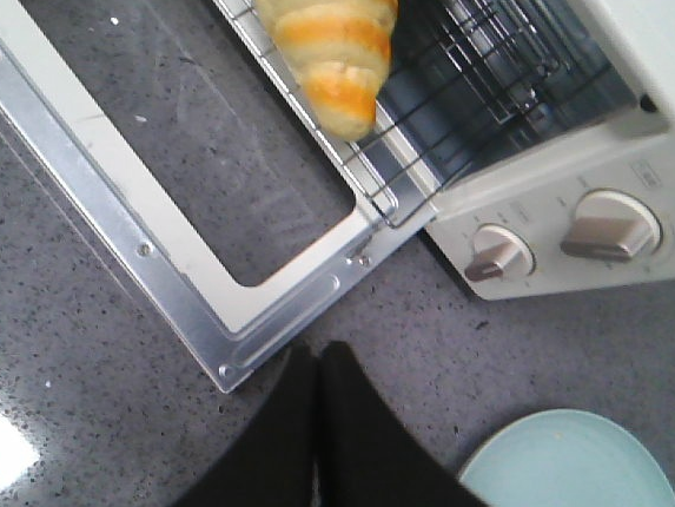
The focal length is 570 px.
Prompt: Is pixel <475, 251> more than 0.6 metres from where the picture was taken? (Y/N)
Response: N

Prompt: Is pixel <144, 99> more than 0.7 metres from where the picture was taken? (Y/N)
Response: N

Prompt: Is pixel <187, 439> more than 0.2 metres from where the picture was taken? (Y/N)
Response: Y

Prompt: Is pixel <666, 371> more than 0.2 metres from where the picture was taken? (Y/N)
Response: Y

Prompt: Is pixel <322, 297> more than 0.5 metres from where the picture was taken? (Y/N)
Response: N

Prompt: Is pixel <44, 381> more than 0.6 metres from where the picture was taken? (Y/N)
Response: N

